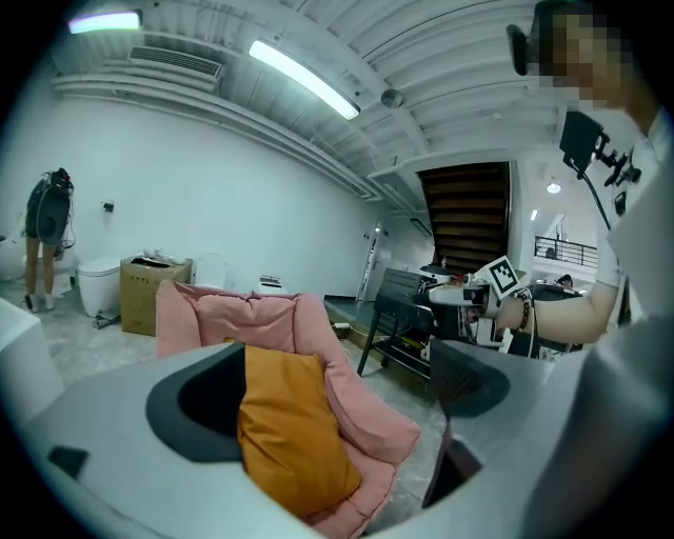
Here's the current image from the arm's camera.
what is distance of point <421, 203> to the camera
Give it in feet.
Answer:
9.6
Which has more distance from the camera: point <317, 141> or point <411, 290>?
Answer:
point <317, 141>
camera-to-point <374, 291> minus camera-to-point <261, 186>? Give it in feet.
Answer:
6.4
Checking: how far is point <253, 224> from my camera right now? Give it in feet.
Answer:
6.7
